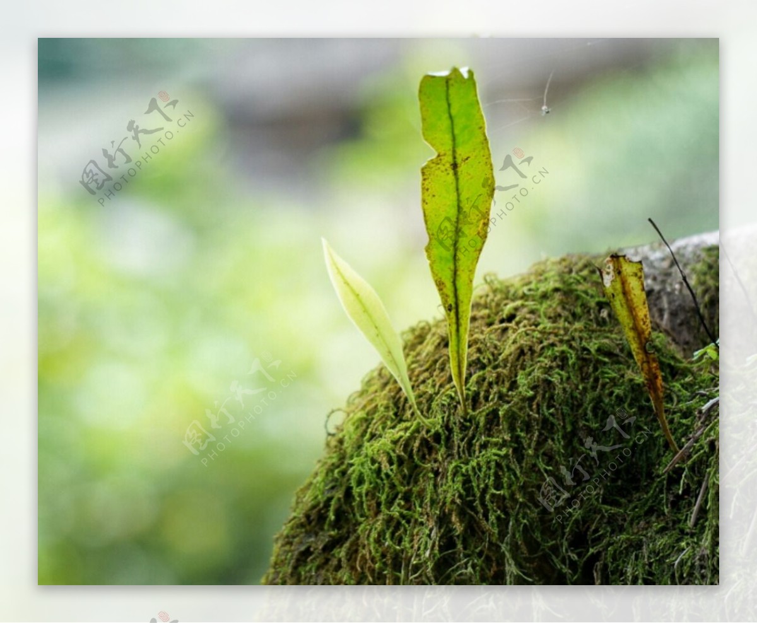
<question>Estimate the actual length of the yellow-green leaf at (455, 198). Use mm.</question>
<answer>It measures roughly 80 millimeters.</answer>
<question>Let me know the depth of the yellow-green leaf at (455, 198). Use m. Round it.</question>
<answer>About 0.26 meters.</answer>
